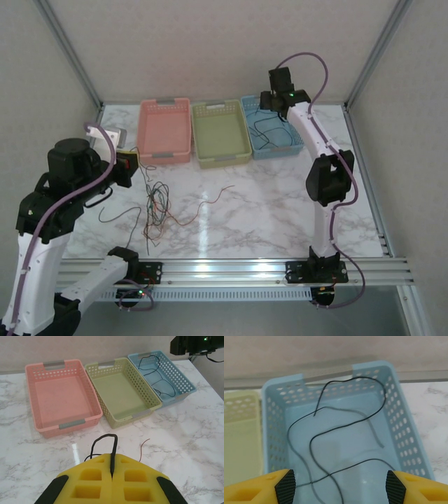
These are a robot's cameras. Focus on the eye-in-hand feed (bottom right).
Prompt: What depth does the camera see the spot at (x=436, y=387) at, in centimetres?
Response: 33.9 centimetres

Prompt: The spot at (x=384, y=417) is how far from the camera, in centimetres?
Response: 31.5 centimetres

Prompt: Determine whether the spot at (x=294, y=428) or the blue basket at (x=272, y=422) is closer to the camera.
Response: the blue basket at (x=272, y=422)

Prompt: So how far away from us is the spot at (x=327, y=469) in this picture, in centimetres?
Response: 28.9 centimetres

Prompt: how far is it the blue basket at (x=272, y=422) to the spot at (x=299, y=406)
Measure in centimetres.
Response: 7.6 centimetres

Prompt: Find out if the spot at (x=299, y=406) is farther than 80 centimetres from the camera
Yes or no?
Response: no

